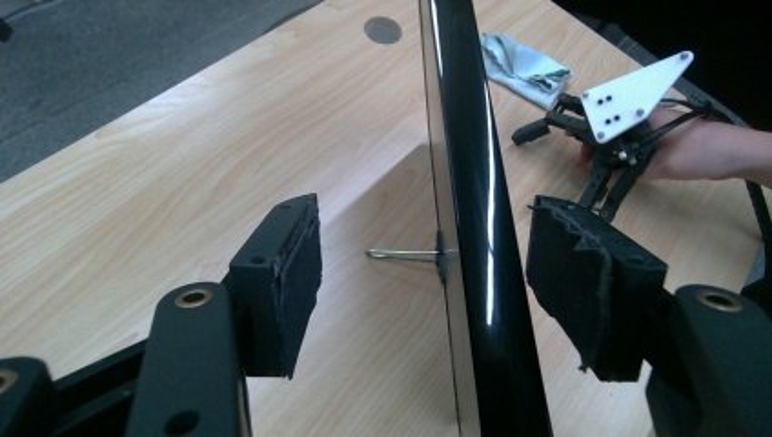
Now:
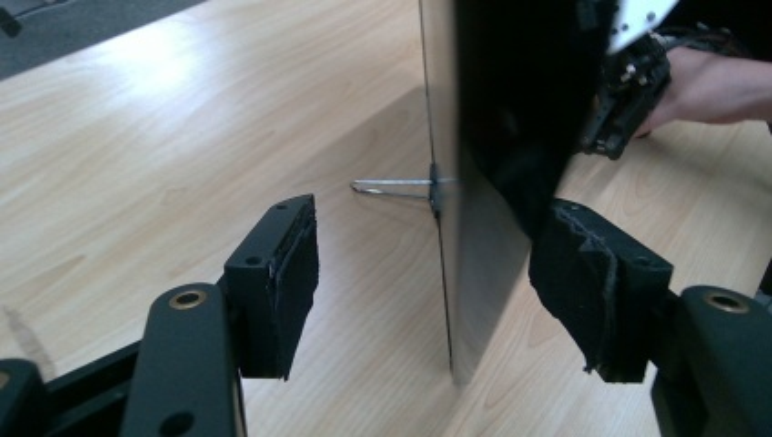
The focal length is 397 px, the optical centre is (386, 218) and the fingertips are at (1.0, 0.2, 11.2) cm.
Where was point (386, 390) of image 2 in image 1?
out of view
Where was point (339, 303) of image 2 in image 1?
[361, 364]
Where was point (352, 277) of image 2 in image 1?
[370, 340]
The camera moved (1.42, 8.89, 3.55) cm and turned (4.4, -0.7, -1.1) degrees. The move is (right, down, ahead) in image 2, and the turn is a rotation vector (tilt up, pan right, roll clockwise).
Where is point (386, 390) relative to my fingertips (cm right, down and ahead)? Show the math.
Match in image 1: out of view, so can't triangulate
Depth by eye ≈ 27.3 cm
Right of the camera = (x - centre x) × depth / focal length = (386 - 386) × 27.3 / 397 = 0.0 cm
Down from the camera = (y - centre y) × depth / focal length = (390 - 218) × 27.3 / 397 = 11.8 cm
Offset = (right, down, depth) - fingertips = (0.0, 11.8, 27.3) - (1.0, 0.2, 11.2) = (-1.0, 11.6, 16.1) cm
Between the fingers? no
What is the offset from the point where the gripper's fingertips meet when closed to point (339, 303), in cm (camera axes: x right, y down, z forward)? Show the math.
Match in image 1: (361, 364)
Lens distortion: small
Without the rotation = (361, 364) rotated by (-4.4, 0.7, 1.1) degrees = (362, 399)
Disparity in y = 399 - 303 = 96 px
Pixels from centre = 399 - 218 = 181 px
Depth = (focal length × move down - pixels from centre × move ahead) / disparity = (397 × 8.89 - 181 × 3.55) / 96 = (3529.33 - 642.55) / 96 = 2886.78 / 96 = 30.1 cm
Right of the camera = (x - centre x) × depth / focal length = (339 - 386) × 30.1 / 397 = -3.6 cm
Down from the camera = (y - centre y) × depth / focal length = (303 - 218) × 30.1 / 397 = 6.4 cm
Offset = (right, down, depth) - fingertips = (-3.6, 6.4, 30.1) - (1.0, 0.2, 11.2) = (-4.6, 6.2, 18.9) cm
Between the fingers? no
